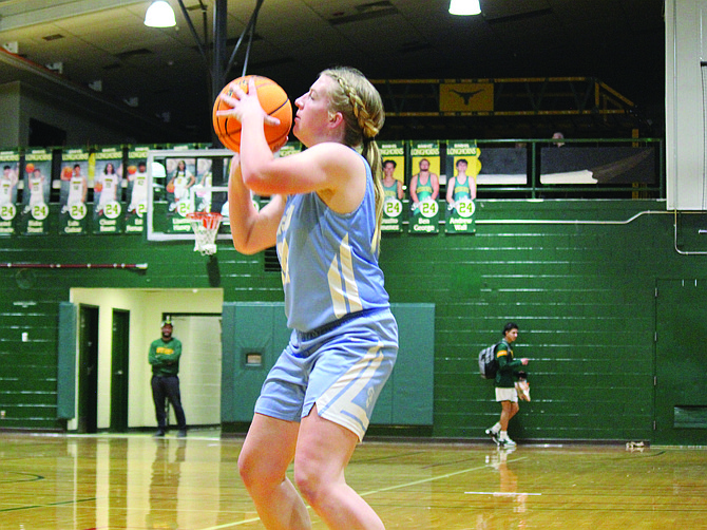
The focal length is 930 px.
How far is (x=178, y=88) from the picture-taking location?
18844mm

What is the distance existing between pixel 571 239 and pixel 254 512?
921 cm

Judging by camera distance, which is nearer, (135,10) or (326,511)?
(326,511)

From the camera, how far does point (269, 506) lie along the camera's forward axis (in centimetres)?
288

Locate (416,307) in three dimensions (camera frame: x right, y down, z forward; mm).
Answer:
(959, 653, 14172)

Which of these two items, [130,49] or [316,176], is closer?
[316,176]

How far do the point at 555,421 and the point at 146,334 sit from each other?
797cm

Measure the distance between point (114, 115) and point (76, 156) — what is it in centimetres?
388

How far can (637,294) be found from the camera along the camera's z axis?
13.9 m

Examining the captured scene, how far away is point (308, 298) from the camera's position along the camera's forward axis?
2.84 metres

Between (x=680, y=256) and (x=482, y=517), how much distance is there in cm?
917

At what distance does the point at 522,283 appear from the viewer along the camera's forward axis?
46.2 ft

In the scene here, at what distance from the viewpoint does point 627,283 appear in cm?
1389

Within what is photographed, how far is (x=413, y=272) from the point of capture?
1441cm

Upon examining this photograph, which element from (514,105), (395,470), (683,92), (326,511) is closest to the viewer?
(326,511)

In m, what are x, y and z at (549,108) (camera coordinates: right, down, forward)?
(4.10, -3.28, 19.41)

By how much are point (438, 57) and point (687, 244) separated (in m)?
6.65

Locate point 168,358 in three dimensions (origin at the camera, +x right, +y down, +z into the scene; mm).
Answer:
(-2938, 1481, 14711)

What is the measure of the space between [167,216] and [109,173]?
1225mm

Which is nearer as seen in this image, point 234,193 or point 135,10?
point 234,193

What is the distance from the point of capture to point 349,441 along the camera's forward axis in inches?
107

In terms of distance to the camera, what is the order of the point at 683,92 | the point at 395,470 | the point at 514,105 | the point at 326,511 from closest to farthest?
the point at 326,511, the point at 395,470, the point at 683,92, the point at 514,105

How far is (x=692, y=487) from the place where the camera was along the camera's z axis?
7945 millimetres
